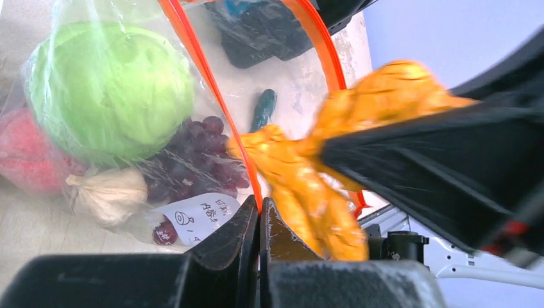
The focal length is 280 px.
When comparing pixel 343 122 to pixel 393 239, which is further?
pixel 393 239

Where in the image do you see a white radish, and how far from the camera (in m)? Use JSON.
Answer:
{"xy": [106, 193], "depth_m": 0.186}

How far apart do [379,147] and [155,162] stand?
14.1 centimetres

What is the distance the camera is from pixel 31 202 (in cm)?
23.8

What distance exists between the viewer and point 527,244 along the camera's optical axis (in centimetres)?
10.9

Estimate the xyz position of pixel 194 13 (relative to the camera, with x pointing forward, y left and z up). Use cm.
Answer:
(37.7, 11.2, 19.4)

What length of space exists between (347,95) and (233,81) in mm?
302

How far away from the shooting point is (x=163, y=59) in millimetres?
170

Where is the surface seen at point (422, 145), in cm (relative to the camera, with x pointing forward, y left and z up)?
(11.9, -6.4, 0.4)

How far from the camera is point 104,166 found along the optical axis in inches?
7.35

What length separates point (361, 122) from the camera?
5.24 inches

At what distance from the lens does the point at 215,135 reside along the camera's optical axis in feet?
0.58

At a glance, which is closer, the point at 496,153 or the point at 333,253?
the point at 496,153

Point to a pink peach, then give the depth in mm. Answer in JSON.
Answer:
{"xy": [25, 161], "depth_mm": 218}

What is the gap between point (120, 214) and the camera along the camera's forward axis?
0.19 m

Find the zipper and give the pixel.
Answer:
(219,96)

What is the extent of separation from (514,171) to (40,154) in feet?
1.00

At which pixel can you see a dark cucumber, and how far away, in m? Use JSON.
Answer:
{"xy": [263, 109], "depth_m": 0.426}

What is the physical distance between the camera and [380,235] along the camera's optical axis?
64.4 centimetres

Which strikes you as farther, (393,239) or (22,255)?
(393,239)

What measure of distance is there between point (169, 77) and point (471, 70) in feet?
2.44
